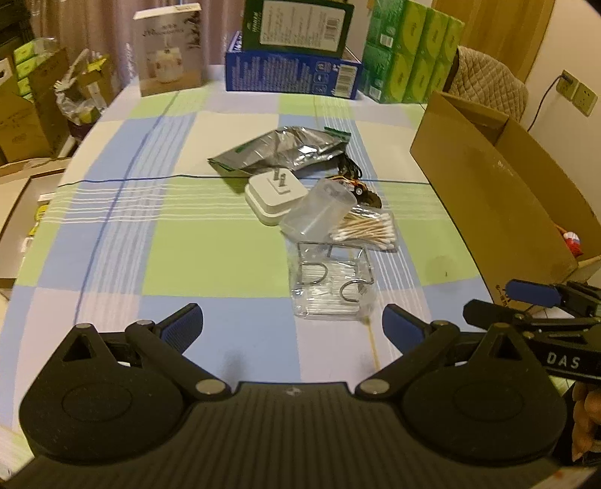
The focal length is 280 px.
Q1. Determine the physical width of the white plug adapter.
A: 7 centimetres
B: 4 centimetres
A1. A: 7 centimetres

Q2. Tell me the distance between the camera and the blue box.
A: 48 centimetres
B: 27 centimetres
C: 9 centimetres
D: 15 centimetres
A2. A: 48 centimetres

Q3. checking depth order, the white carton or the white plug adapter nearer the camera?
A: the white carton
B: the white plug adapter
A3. B: the white plug adapter

